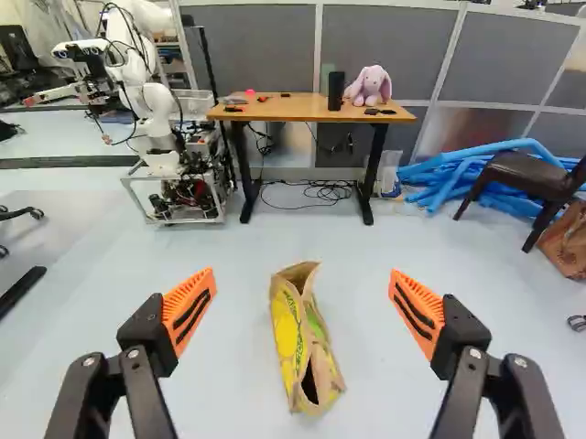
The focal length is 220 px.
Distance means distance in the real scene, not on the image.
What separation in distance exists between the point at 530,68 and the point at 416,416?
214.2 cm

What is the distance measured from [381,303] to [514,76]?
1761 millimetres

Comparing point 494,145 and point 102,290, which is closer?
point 102,290

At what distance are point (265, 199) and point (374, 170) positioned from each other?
2.797 feet

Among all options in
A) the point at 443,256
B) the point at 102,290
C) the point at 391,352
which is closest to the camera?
the point at 391,352

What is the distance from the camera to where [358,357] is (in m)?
0.91

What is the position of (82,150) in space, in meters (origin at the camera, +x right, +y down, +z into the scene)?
(-2.591, -0.925, 2.527)

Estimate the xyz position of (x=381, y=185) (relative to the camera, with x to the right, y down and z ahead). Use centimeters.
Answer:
(61.7, -33.4, 168.8)

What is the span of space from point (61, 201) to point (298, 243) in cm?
201.3

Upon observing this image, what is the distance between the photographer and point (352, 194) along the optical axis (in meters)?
1.82

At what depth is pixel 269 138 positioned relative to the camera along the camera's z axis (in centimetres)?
174.4

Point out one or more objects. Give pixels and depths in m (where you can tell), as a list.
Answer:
- table (298, 111): 1.170 m
- bag (288, 333): 0.826 m
- plush toy (370, 88): 1.203 m
- floor (219, 283)
- partition (252, 37): 1.309 m
- tumbler (335, 91): 1.132 m

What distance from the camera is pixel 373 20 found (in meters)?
1.25

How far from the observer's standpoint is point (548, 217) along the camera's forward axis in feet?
3.98

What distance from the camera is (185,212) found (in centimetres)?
151.2

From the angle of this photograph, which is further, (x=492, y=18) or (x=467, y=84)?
(x=467, y=84)

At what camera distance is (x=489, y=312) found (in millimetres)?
1054

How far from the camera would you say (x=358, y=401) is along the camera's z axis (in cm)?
79.3
